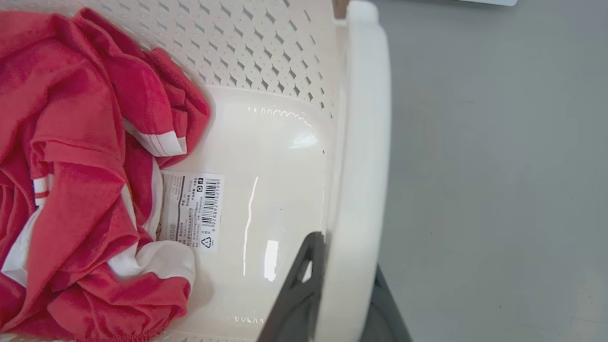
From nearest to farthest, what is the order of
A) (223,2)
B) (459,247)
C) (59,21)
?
(223,2)
(59,21)
(459,247)

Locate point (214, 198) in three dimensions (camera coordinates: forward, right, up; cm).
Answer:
(22.9, -6.3, -1.9)

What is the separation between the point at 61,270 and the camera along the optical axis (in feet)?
0.581

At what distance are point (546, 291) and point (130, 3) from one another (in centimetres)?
29.0

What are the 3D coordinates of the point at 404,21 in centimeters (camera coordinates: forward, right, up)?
(23.1, 7.4, 11.0)

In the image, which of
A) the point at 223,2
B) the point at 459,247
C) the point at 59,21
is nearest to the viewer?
the point at 223,2

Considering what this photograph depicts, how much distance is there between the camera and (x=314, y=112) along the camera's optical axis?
21.6cm

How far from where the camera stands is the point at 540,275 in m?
0.187

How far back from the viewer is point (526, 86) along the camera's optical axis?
0.675 ft

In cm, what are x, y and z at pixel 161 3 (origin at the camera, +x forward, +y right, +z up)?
(16.0, -6.9, 8.1)

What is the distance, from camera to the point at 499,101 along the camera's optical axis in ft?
0.684

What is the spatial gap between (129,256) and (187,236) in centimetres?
4.6

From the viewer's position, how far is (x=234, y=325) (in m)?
0.213

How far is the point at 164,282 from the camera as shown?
0.650 ft

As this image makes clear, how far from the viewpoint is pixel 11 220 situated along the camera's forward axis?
18.4 centimetres

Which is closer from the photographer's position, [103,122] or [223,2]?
[223,2]

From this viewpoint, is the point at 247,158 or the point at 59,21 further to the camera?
the point at 247,158

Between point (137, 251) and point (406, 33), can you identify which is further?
point (406, 33)

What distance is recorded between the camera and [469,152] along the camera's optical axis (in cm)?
20.8

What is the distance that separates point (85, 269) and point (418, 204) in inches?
7.99

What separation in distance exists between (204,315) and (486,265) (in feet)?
0.628

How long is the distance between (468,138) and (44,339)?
293 millimetres

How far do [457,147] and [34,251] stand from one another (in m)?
0.260
